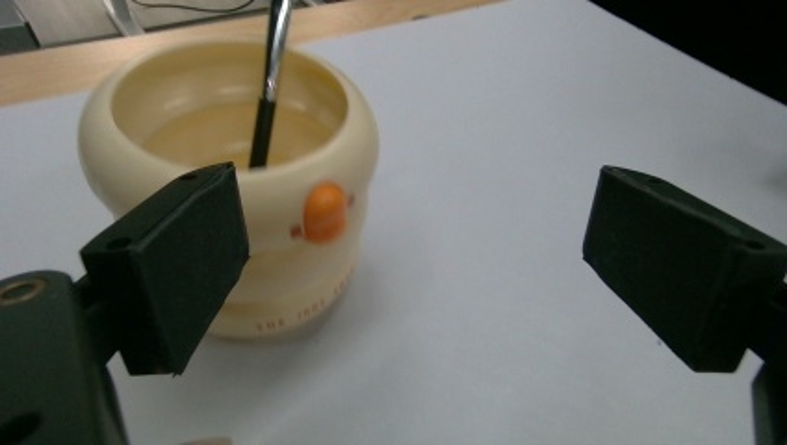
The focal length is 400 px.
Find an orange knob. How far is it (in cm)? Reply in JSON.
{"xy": [327, 212], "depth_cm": 12.7}
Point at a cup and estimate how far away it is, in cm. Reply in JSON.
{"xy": [279, 201], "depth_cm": 12.1}
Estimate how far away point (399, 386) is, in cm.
18.6
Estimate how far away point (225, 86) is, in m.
0.177
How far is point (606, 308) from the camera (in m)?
0.234
